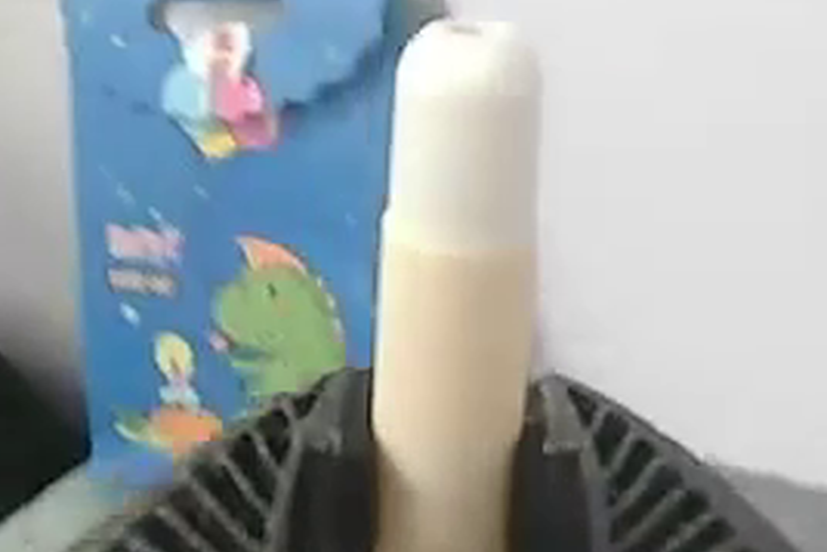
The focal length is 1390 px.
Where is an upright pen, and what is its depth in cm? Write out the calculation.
Location: (448, 331)
Endpoints: (375, 424), (516, 439)
Apparent size = sqrt((516 - 375)^2 + (439 - 424)^2) = 142 px
Physical size ≈ 1.3 cm
Distance = focal length * physical size / apparent size = 1390 * 1.3 / 142 = 12.7 cm
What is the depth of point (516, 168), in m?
0.121
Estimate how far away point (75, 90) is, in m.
0.778
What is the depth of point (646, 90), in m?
0.621
